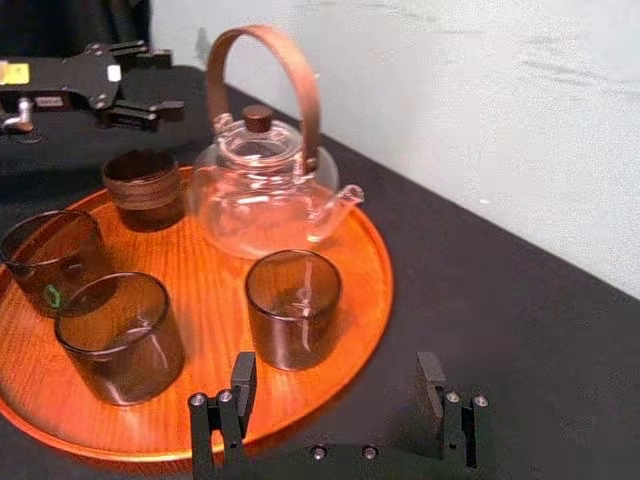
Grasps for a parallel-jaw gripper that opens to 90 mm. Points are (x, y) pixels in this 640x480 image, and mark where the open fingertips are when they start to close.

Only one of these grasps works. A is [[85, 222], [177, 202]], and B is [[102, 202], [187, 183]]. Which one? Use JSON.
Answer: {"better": "B", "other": "finger_hits_object"}

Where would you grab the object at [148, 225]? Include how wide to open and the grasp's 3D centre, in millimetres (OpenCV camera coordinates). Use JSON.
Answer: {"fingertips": [[98, 200], [191, 182]], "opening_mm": 89, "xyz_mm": [-178, -55, 398]}

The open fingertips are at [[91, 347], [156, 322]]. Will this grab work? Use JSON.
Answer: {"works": false, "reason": "too_narrow"}

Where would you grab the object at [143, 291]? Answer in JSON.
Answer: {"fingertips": [[52, 372], [190, 310]]}

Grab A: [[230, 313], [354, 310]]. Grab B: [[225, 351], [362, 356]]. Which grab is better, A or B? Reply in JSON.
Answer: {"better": "A", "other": "slips"}

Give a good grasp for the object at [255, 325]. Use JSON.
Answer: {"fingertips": [[232, 308], [353, 306]]}

